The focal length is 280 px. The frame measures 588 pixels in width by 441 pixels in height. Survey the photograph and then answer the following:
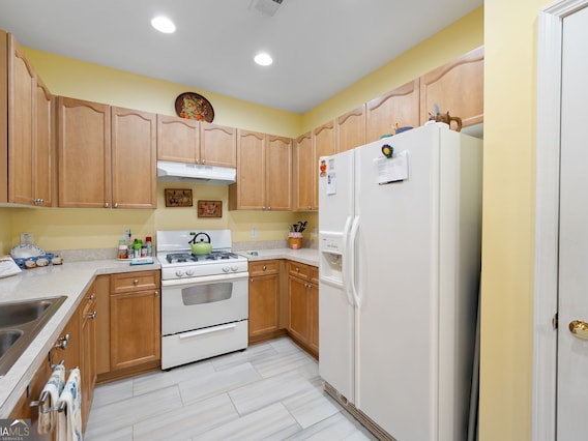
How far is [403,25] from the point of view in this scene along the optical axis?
207 cm

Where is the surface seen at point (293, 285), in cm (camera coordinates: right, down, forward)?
(0, 68, 290)

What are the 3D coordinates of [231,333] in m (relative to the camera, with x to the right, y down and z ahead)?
(-0.60, 1.10, 2.68)

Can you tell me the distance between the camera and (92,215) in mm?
2666

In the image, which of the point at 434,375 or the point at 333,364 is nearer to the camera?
the point at 434,375

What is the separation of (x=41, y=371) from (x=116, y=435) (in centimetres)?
113

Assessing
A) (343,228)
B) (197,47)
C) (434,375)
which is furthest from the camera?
(197,47)

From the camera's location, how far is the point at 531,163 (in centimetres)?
110

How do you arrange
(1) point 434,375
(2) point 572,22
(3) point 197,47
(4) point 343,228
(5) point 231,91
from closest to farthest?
(2) point 572,22, (1) point 434,375, (4) point 343,228, (3) point 197,47, (5) point 231,91

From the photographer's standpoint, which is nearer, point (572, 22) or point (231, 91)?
point (572, 22)

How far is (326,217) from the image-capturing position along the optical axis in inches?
79.9

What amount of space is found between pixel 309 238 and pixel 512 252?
2.50 meters

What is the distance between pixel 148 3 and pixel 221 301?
237 centimetres

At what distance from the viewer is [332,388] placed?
2.08 m

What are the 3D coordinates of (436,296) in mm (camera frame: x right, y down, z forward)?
(693, 371, 1338)

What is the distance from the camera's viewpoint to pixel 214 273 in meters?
2.58

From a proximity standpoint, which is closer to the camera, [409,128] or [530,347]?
[530,347]

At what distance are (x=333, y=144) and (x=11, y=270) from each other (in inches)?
108

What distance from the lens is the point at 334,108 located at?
3260 millimetres

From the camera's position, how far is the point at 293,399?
6.74 feet

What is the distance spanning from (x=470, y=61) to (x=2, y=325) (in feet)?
9.46

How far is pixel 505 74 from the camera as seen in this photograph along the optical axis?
1181mm

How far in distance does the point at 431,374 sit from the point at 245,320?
1.86 metres
